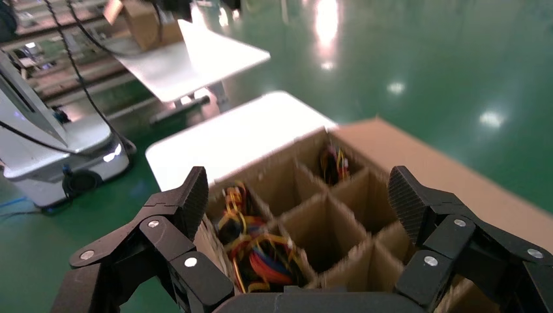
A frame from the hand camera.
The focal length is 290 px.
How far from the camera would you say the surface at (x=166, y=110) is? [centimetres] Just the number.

246.3

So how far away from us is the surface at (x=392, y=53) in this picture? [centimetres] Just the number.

271.9

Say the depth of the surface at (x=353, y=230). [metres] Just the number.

0.392

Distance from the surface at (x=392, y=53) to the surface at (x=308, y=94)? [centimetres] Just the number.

105.5

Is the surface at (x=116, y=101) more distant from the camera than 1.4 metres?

Yes.

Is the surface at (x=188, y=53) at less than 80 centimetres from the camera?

No.

